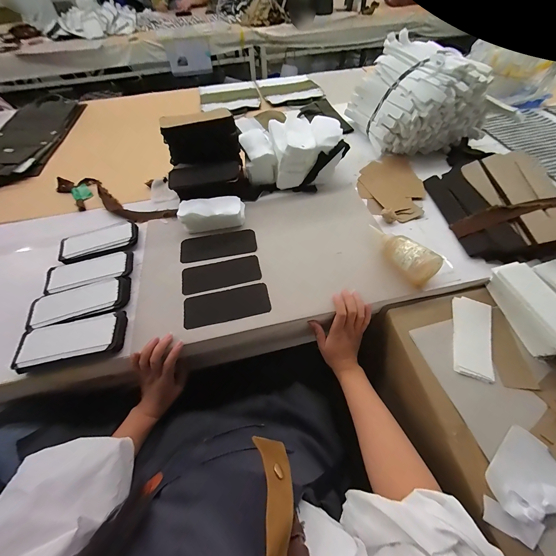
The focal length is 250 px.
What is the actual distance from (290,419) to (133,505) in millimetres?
284

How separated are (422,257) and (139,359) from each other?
0.529 metres

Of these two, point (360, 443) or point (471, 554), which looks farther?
point (360, 443)

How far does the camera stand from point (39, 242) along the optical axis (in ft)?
1.861

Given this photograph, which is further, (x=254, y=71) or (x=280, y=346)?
(x=254, y=71)

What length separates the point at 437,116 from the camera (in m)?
0.624

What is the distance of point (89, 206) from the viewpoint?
0.665 m

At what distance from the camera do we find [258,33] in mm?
1586

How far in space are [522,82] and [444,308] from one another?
940 mm

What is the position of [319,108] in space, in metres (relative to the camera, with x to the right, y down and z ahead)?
(0.154, -0.624, 0.907)

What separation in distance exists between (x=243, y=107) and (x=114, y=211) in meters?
0.620

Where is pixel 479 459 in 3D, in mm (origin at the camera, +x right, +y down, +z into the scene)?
(283, 255, 345)

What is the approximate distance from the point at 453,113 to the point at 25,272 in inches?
42.41

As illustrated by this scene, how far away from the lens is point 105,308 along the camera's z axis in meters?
0.453

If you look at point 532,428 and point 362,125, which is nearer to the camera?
point 532,428

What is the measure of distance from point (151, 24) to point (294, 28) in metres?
0.925

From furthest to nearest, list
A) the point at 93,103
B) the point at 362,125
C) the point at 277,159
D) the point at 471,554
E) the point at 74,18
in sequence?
1. the point at 74,18
2. the point at 93,103
3. the point at 362,125
4. the point at 277,159
5. the point at 471,554

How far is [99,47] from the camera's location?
4.569 feet

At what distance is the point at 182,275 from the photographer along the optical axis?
525 millimetres

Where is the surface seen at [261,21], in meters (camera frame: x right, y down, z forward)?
(-0.101, -1.615, 1.548)

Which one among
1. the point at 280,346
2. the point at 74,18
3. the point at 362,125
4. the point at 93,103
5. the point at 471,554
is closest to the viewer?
the point at 471,554

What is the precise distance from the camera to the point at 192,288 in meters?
0.504

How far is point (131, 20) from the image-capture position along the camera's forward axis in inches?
61.44
